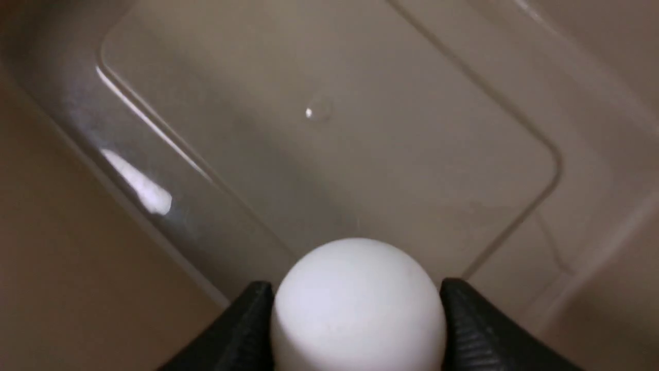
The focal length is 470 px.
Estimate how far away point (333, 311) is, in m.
0.097
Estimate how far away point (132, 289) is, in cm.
15.0
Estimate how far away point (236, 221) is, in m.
0.182
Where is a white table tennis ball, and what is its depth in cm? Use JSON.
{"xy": [360, 322], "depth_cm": 9.5}
